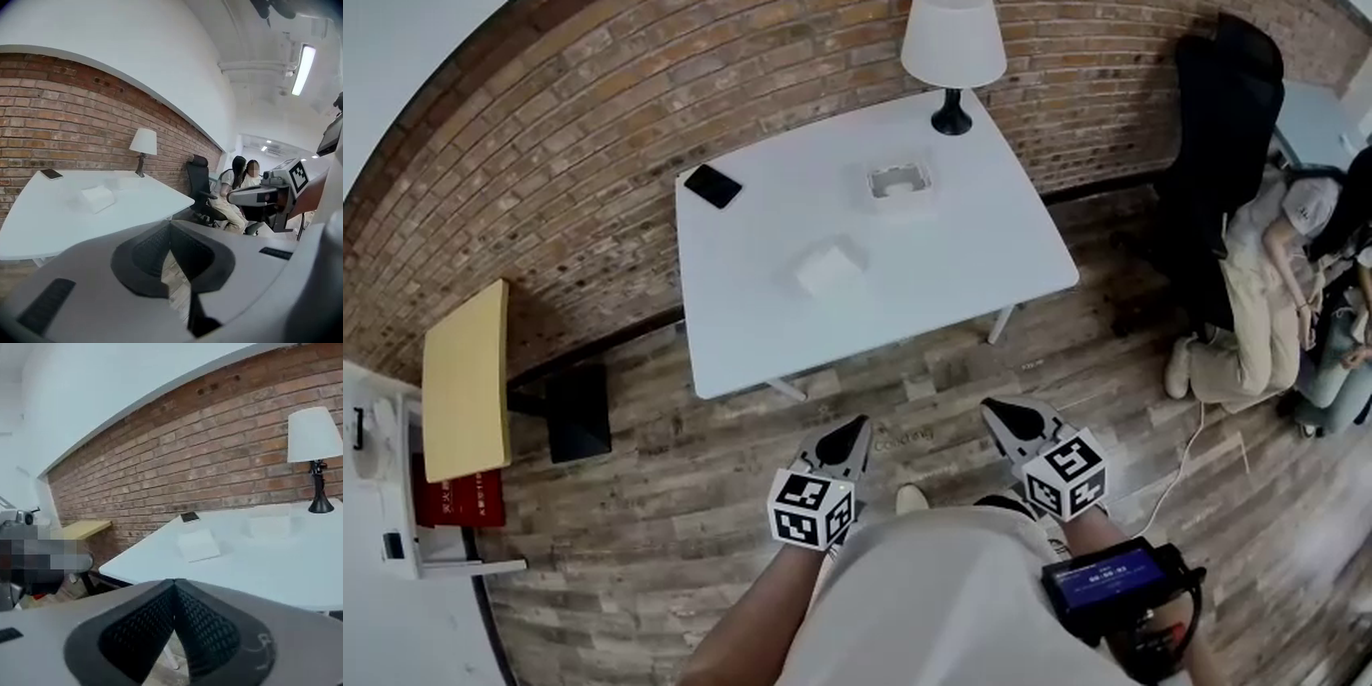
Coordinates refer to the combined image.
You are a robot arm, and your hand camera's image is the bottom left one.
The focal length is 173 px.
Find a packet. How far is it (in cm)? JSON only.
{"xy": [198, 543], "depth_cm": 46.0}
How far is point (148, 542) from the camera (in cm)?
69.9
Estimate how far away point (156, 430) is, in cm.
99.7
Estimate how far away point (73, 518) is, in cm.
191.6
